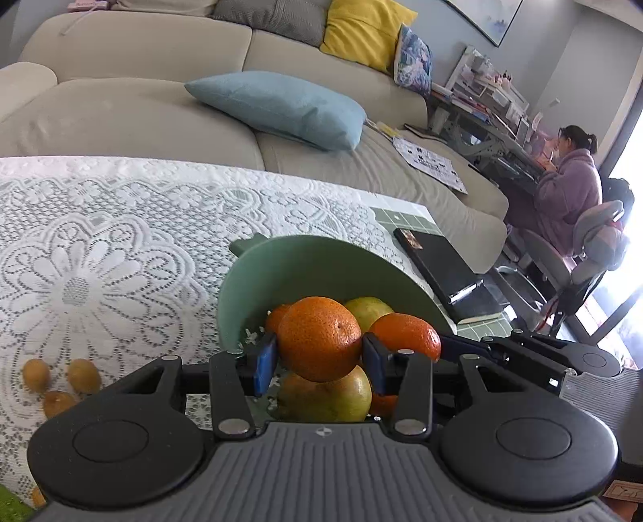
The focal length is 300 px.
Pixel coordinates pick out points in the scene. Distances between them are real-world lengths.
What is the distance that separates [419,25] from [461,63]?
1.260 ft

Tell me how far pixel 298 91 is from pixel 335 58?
0.647 m

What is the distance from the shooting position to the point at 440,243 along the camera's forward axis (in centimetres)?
55.0

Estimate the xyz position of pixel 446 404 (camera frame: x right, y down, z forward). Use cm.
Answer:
(5.5, 6.1, 11.6)

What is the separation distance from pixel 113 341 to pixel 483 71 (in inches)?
80.70

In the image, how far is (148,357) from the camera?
204mm

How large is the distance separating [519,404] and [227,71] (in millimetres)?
1223

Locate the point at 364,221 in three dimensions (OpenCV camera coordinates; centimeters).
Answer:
(7.2, -8.2, 51.5)

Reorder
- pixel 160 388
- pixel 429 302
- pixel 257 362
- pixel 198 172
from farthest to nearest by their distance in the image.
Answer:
pixel 198 172 > pixel 429 302 > pixel 257 362 > pixel 160 388

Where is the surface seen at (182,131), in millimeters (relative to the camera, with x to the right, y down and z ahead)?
(-284, -276, 512)

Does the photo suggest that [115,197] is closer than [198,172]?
Yes

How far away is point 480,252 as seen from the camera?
3.333 ft

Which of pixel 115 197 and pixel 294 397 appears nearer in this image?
pixel 294 397

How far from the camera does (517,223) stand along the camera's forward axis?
1339 mm

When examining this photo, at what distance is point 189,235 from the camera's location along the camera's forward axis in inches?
12.70

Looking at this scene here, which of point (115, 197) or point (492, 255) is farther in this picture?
point (492, 255)

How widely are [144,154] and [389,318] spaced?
47.4 cm

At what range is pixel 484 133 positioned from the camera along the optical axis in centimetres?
129.9

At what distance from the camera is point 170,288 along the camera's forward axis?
10.27 inches

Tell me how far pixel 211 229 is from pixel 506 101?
1892 mm

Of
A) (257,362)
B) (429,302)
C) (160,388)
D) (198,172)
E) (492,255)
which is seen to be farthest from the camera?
(492,255)

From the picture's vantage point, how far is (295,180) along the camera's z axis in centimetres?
52.9

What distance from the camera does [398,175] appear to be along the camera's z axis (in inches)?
31.30
